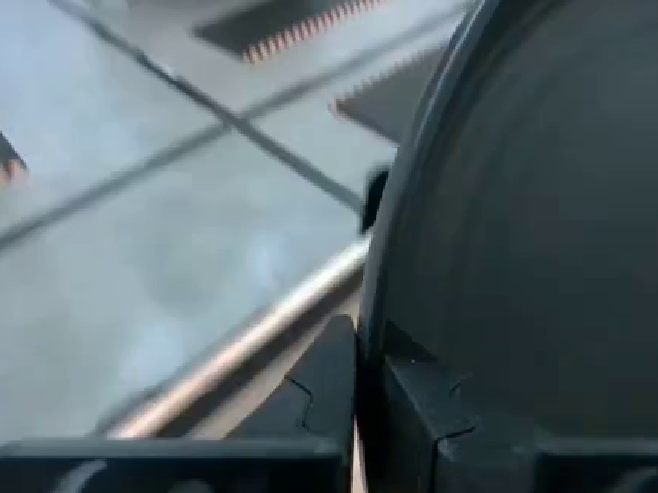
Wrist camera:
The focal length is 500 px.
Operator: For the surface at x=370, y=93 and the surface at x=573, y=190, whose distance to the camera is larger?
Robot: the surface at x=370, y=93
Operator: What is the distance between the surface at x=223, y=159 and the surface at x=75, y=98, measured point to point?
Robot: approximately 0.8 m
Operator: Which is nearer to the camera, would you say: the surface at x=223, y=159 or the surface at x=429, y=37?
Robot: the surface at x=223, y=159
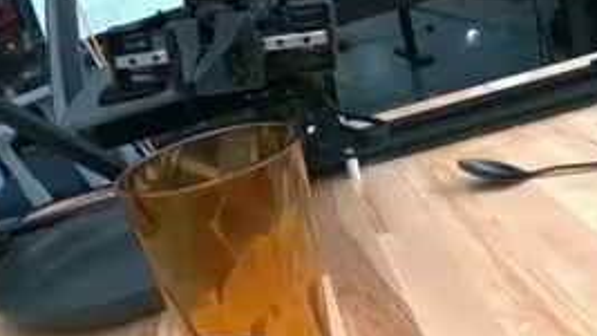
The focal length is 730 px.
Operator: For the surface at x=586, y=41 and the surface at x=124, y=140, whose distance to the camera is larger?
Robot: the surface at x=586, y=41
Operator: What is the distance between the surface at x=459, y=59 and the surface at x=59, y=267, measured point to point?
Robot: approximately 3.4 m
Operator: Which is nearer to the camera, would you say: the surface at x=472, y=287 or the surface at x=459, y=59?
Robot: the surface at x=472, y=287
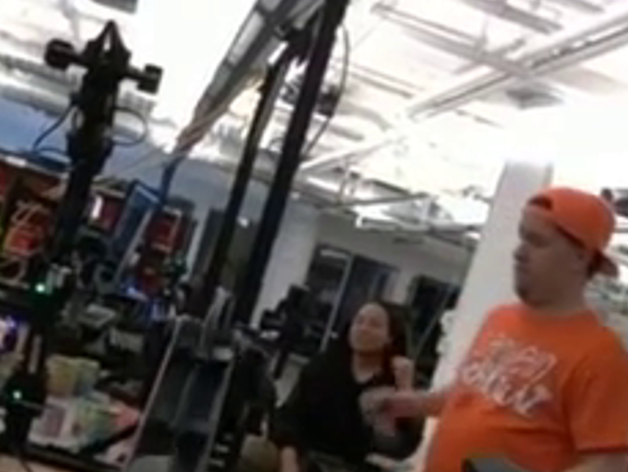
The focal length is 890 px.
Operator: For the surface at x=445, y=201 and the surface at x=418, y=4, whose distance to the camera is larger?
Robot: the surface at x=445, y=201
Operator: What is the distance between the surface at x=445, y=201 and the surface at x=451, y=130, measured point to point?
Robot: approximately 0.4 m
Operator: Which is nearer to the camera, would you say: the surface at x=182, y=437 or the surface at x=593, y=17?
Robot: the surface at x=182, y=437
